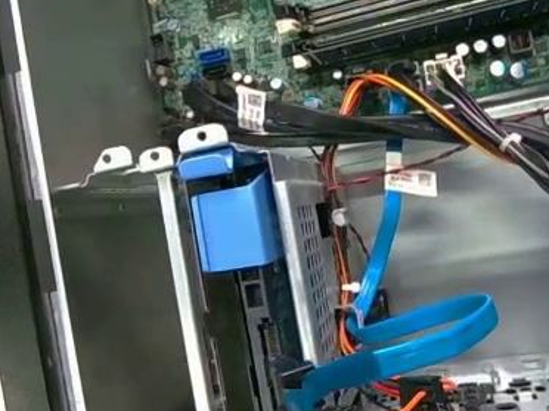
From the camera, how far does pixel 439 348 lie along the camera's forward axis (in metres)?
0.179

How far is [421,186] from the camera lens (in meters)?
0.271

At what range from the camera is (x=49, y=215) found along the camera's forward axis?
0.199m

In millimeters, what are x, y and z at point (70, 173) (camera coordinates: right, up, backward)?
(-83, 13, -238)

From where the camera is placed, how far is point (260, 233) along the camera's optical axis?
0.191 meters

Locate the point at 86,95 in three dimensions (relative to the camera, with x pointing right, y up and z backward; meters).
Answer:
(-0.084, 0.050, -0.263)

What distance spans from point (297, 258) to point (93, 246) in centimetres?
10.5

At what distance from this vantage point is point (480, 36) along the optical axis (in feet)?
0.978

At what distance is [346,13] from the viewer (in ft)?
1.028

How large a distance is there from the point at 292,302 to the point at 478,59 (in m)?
0.176

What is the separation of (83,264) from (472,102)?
18.2cm

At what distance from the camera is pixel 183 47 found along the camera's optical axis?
348mm

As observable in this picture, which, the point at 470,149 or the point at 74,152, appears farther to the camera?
the point at 470,149

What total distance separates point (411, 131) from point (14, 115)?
0.164 m

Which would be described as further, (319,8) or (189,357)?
(319,8)

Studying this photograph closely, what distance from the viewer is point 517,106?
0.305 meters

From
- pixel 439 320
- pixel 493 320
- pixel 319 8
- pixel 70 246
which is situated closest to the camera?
pixel 493 320

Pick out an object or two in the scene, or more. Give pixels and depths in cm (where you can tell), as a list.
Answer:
- blue data cable (399,339)
- disk (239,208): 19.2 cm
